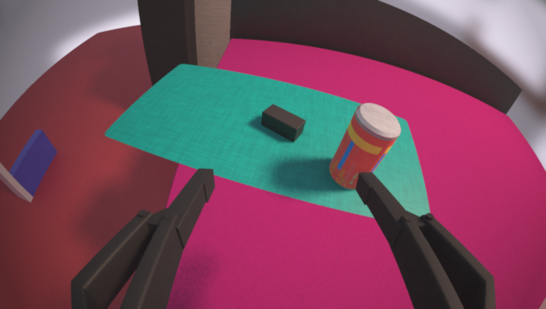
estimated depth of the block at <282, 122>: 35 centimetres
nearer of the can at <364, 143> and point <329, 18>: The can at <364, 143>
Distance (the block at <282, 122>, the can at <364, 143>): 15 centimetres
point <349, 275> depth: 23 centimetres
